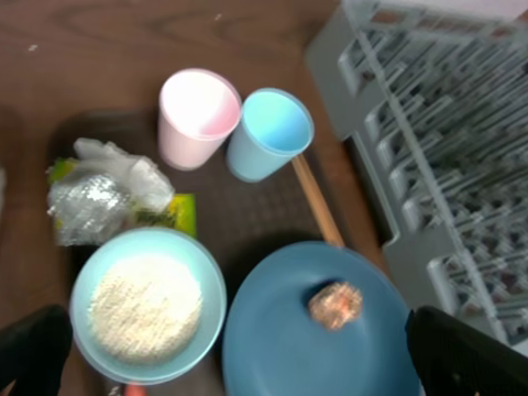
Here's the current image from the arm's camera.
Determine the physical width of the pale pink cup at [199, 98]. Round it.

7 cm.

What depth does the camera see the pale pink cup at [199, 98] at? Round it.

36 cm.

